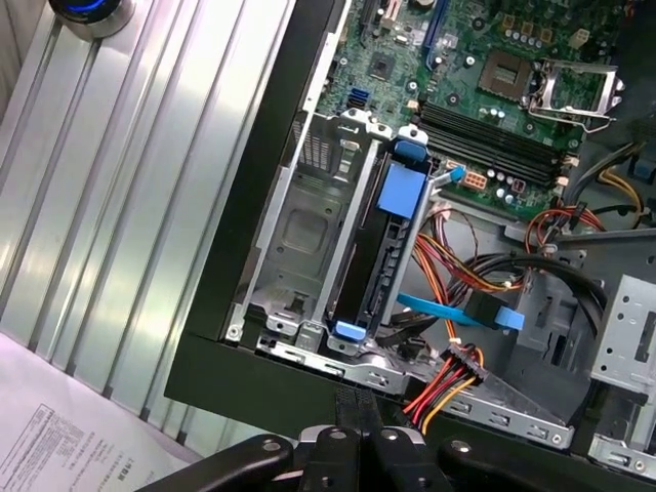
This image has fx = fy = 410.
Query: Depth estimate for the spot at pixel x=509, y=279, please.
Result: 0.350 m.
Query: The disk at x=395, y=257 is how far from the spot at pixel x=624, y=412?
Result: 0.162 m.
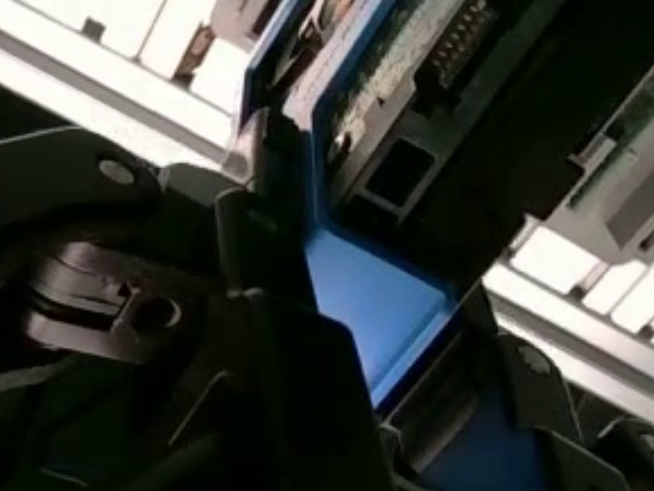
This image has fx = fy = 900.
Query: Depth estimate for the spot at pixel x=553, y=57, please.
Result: 0.122 m.
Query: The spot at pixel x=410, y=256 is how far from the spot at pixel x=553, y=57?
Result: 0.035 m.
